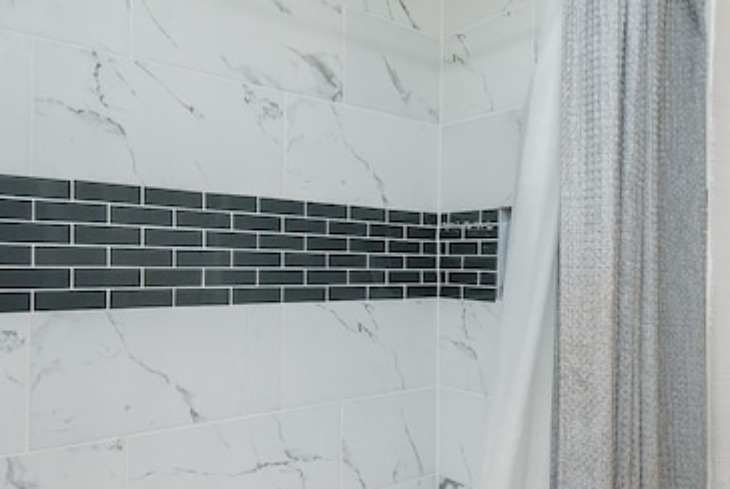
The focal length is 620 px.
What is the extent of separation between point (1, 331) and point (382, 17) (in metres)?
1.22

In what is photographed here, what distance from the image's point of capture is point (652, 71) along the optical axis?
3.53ft

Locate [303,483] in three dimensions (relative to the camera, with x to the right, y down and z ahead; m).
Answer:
(-0.15, 0.62, 1.63)

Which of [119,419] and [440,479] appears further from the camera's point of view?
[440,479]

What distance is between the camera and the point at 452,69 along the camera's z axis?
192 cm

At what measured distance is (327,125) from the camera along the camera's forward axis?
1717 millimetres

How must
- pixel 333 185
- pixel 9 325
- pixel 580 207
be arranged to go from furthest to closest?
pixel 333 185
pixel 9 325
pixel 580 207

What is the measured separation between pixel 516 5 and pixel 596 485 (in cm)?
132

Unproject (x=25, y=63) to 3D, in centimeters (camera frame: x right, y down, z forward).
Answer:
(-64, -35, 134)

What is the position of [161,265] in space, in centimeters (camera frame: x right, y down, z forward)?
(-44, 5, 146)

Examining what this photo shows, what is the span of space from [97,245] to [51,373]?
268 mm

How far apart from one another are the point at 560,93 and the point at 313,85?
80cm

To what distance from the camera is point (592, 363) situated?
3.12ft

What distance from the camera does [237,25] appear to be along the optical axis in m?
1.59

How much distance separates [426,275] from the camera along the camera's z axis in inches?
74.6

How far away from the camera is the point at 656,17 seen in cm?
110

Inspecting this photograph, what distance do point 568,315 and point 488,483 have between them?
33 centimetres

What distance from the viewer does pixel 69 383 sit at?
1351mm

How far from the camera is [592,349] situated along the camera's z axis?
955 mm

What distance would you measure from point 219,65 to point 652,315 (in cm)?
113

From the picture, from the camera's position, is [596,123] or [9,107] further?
[9,107]

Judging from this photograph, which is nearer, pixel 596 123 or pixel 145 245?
pixel 596 123

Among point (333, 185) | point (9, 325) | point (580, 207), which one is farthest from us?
point (333, 185)
